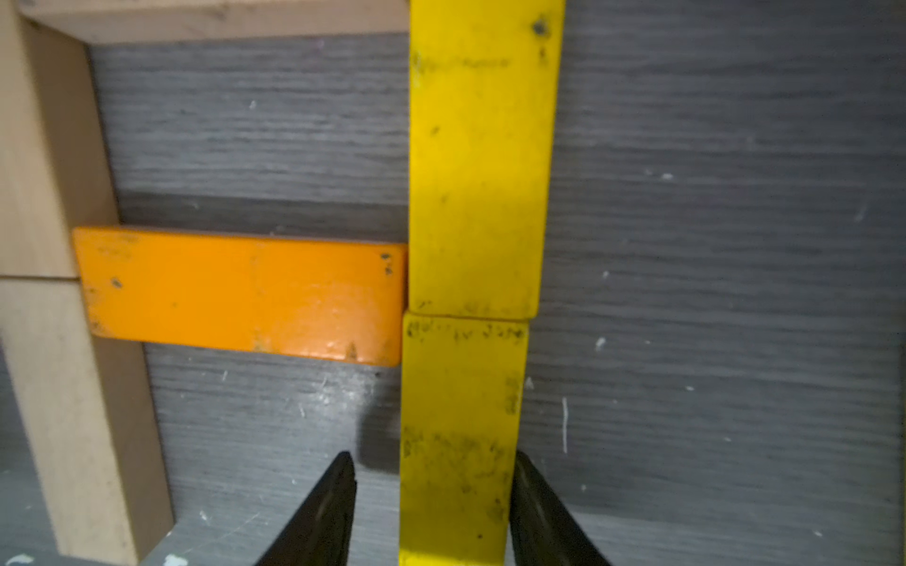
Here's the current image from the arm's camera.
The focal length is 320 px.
the orange plank at (x=247, y=293) left/right of gripper: left
the tan plank at (x=80, y=378) left/right of gripper: left
EE-frame delta to the yellow plank at (x=486, y=48): right: 0.8 centimeters, then up: 9.8 centimeters, then forward: 0.9 centimeters
end-effector offset to the yellow block at (x=464, y=356): right: 0.5 centimeters, then up: 4.2 centimeters, then back: 0.5 centimeters
